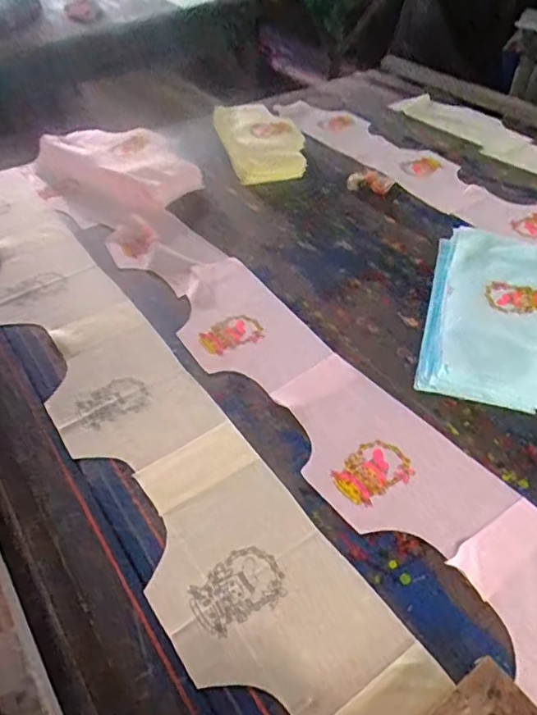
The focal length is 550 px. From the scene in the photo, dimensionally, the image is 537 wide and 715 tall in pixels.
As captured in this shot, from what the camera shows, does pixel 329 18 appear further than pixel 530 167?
Yes

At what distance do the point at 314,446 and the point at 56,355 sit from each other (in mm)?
340

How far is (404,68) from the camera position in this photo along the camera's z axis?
4.555 feet

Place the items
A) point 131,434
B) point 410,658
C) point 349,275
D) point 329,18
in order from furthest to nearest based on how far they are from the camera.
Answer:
point 329,18, point 349,275, point 131,434, point 410,658

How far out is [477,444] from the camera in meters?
0.606

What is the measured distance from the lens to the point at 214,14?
1.610 m

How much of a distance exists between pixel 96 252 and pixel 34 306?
137 mm

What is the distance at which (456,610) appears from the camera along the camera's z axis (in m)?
0.487

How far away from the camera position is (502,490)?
0.561 metres

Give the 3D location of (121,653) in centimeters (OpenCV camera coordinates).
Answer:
(-12.5, 25.1, 47.1)

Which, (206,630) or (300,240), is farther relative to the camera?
(300,240)

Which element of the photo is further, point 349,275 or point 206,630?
point 349,275

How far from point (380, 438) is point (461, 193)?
559 mm

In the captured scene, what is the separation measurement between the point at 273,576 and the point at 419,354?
32.6cm

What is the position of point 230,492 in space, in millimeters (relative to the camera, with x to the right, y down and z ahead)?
(-39, 139, 572)

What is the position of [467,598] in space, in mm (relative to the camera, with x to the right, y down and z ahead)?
(177, 214, 493)

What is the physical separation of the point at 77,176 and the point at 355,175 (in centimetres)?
49.1

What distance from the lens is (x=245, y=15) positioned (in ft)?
5.715

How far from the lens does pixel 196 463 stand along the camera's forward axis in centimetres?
59.5

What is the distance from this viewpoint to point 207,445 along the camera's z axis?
0.612m

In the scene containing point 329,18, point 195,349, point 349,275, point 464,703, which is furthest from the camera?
point 329,18

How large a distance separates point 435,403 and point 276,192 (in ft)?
1.702

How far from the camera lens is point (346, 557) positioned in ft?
1.715
